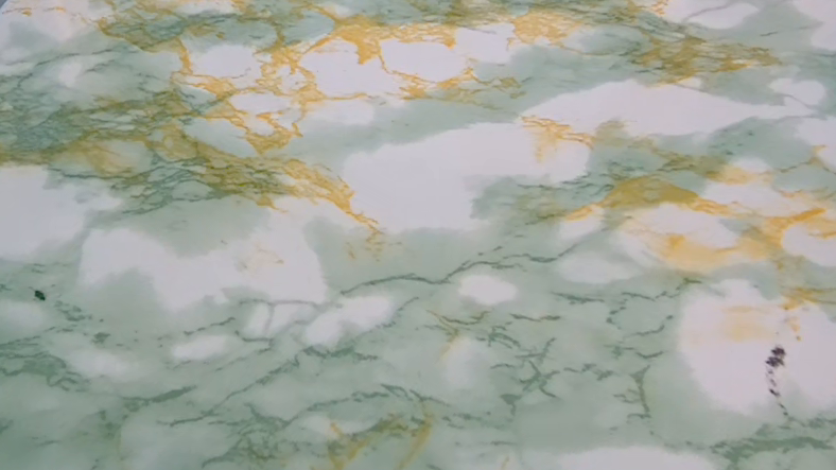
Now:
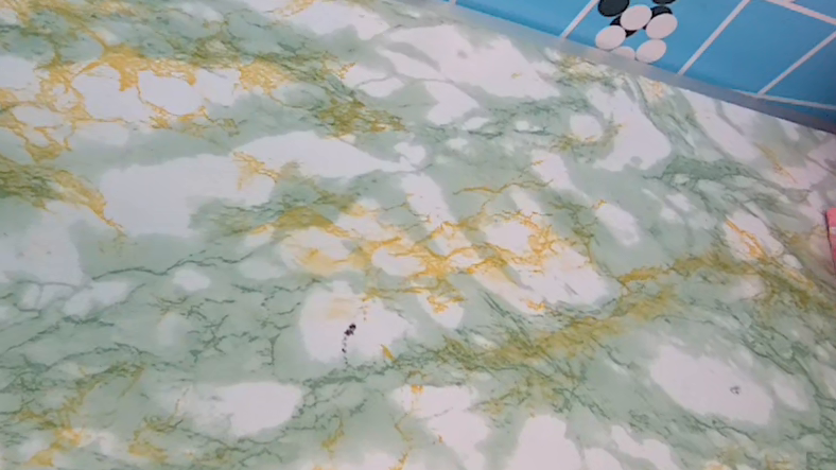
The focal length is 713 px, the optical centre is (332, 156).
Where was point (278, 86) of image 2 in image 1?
[570, 33]
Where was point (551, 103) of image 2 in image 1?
out of view
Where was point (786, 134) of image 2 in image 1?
out of view
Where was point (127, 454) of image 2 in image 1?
out of view
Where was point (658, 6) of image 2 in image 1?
out of view
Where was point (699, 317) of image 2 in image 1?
out of view
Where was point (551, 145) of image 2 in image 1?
out of view
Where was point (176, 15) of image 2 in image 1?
out of view
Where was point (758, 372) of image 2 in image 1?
out of view
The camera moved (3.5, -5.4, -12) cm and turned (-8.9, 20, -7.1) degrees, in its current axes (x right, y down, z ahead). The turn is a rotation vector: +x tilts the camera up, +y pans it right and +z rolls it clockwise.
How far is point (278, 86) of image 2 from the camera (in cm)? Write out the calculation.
Same point in image 1: (570, 33)
Lens distortion: small, but non-square pixels can throw off triangulation
Depth by eye ≈ 44.5 cm
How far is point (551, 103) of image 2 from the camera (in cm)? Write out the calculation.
Same point in image 1: out of view, so can't triangulate
Depth by eye ≈ 51.9 cm
